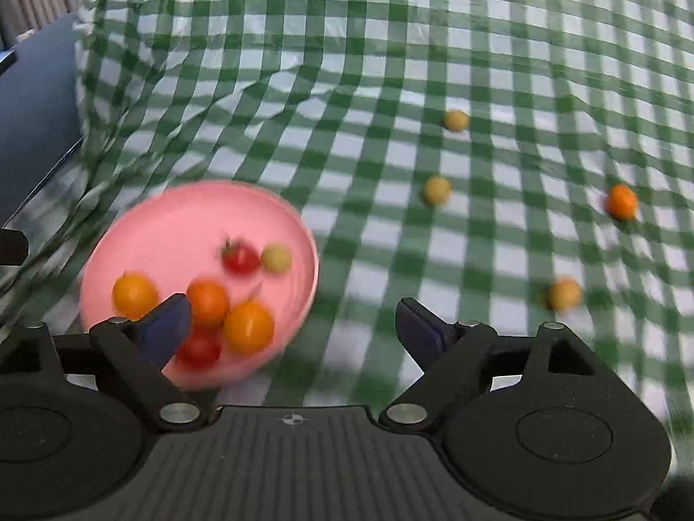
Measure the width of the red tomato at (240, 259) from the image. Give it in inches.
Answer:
1.3 inches
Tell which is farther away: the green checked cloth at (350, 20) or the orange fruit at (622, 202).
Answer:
The green checked cloth
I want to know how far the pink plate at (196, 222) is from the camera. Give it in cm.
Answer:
35.5 centimeters
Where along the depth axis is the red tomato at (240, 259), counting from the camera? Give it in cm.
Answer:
30.6 centimeters
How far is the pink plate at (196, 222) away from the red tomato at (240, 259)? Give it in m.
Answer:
0.075 meters
